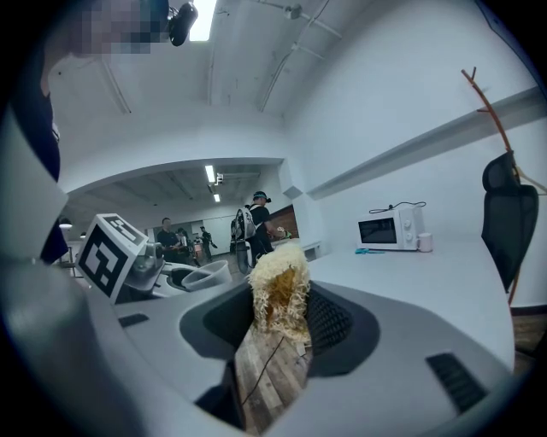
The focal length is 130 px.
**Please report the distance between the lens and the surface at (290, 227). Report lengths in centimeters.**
288.3 cm

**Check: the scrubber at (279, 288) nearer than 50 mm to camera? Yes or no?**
no

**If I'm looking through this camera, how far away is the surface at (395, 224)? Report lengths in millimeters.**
600 mm

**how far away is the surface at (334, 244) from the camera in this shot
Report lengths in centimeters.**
170.0 cm

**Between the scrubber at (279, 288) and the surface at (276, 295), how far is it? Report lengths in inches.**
0.3 in

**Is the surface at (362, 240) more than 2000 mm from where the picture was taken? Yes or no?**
no

